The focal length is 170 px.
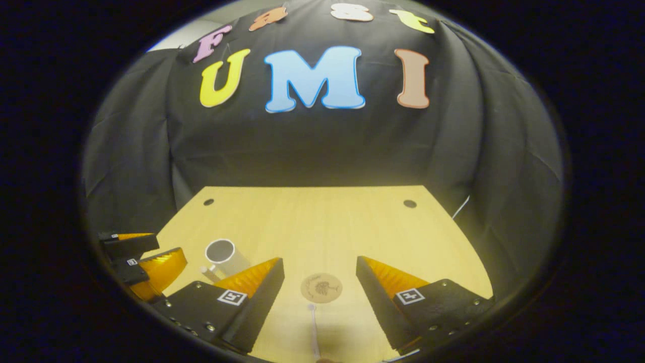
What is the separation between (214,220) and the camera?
1.948 feet

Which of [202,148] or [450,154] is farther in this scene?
[202,148]

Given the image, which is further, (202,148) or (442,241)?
(202,148)

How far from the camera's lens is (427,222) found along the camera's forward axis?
1.447 ft

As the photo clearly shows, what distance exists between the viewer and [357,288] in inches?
11.93

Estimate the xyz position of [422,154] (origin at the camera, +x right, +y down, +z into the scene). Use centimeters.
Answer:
(42.8, -20.1, 56.4)

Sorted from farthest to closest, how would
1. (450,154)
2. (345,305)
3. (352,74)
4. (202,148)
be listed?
(202,148)
(450,154)
(352,74)
(345,305)

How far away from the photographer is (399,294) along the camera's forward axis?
71 millimetres

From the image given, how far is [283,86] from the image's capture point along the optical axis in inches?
17.57

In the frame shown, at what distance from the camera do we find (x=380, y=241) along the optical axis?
41.8 cm

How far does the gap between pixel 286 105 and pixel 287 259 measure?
0.554 meters

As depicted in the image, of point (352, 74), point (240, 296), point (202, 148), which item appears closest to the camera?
point (240, 296)

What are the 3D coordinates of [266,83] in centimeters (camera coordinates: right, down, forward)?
(-18.3, -46.0, 44.3)

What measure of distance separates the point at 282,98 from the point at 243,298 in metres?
0.614

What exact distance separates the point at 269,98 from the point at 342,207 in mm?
523

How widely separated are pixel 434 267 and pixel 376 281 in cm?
33.9

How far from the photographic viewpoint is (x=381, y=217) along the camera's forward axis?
0.502 m

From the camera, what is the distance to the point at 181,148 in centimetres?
66.6

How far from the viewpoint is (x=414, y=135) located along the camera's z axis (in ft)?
1.708

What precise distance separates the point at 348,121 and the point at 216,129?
56.0 centimetres

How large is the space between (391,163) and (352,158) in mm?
162

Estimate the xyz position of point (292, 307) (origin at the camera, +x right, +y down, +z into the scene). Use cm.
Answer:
(-5.4, 26.2, 27.2)

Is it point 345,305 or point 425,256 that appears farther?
point 425,256
